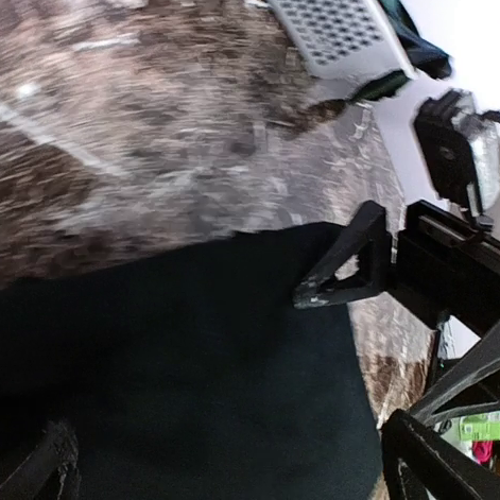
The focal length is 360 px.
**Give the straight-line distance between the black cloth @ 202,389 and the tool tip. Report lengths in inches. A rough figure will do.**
3 in

